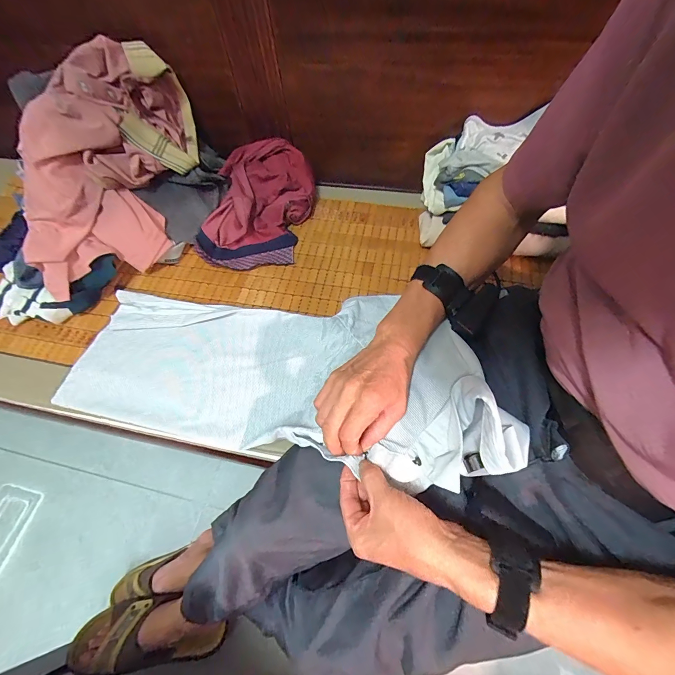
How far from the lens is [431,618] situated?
0.348 meters

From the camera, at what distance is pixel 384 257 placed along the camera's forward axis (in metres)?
0.635

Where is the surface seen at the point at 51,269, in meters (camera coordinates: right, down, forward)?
(-0.478, -0.114, 0.555)

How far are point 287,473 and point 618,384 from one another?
1.086 ft

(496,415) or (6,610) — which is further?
(6,610)

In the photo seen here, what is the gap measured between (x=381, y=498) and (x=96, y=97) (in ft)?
2.454

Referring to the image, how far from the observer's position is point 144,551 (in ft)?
2.579

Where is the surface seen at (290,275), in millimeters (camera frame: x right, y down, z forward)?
(-88, -117, 626)

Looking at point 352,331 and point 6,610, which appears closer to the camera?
point 352,331

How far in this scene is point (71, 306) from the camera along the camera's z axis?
573mm

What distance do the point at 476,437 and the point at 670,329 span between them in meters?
0.161

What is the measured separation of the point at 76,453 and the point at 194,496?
1.115ft

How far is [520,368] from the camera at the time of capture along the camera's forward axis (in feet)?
1.115

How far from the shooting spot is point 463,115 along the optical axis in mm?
624

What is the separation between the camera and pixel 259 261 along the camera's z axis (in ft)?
2.086

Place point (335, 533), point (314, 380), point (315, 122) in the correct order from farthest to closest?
point (315, 122) → point (314, 380) → point (335, 533)

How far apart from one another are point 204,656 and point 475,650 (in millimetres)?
566

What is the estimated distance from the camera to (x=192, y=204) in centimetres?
65.2

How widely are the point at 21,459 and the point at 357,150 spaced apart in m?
1.143

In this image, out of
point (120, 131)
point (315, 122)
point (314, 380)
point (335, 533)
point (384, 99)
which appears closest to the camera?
point (335, 533)

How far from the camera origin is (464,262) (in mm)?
383

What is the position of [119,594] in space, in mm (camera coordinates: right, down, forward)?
(-452, 533, 690)

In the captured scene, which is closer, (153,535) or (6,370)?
(6,370)
